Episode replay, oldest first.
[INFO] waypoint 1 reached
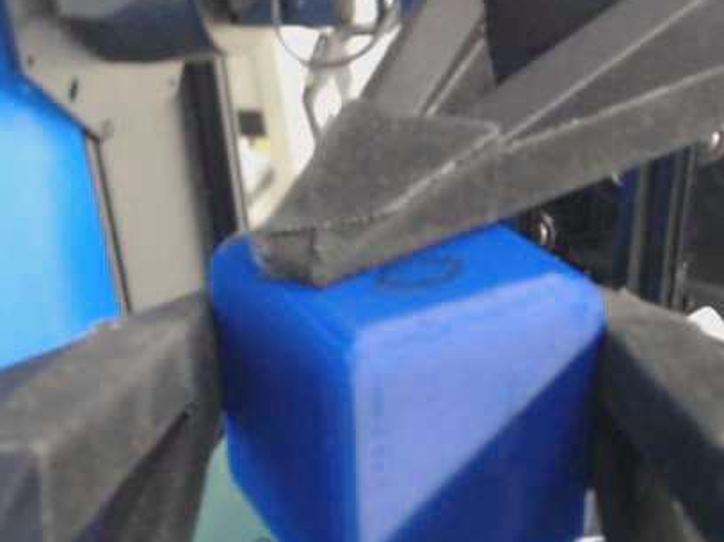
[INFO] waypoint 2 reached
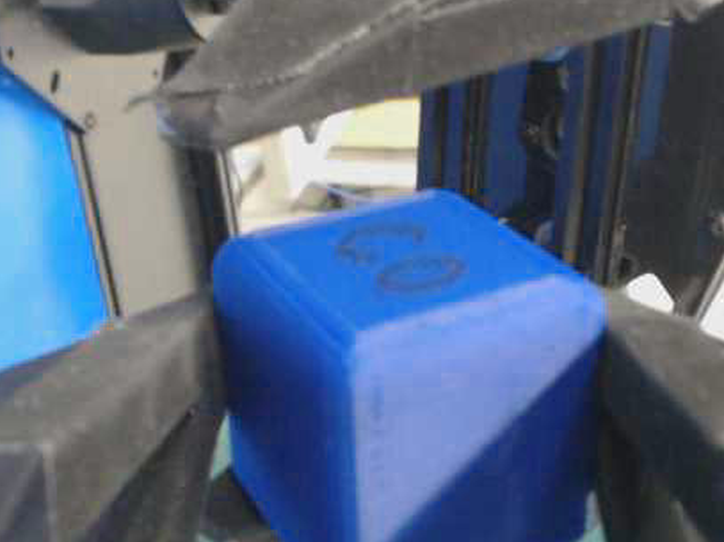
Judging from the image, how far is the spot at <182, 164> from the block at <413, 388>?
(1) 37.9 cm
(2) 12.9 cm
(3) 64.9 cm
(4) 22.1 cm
3
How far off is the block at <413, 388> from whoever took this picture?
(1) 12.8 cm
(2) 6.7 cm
1
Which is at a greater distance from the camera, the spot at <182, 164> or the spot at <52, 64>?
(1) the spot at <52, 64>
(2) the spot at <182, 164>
2
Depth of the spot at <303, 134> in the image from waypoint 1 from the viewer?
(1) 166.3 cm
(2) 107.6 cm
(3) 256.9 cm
2
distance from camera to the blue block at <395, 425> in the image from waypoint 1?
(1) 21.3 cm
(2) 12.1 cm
2
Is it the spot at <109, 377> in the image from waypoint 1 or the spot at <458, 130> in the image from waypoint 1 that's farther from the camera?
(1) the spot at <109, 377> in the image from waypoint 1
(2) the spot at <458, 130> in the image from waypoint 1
2
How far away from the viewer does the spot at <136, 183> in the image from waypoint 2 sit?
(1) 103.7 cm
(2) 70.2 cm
2
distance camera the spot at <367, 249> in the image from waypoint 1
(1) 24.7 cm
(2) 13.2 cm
2
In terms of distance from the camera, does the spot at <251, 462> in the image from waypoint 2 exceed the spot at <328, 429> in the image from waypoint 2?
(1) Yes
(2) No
1
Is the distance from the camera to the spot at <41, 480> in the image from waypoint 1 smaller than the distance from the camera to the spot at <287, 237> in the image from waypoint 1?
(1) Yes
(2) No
1
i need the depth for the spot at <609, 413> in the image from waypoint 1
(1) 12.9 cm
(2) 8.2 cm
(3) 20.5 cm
1
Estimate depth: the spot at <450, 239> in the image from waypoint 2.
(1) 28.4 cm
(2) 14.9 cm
2
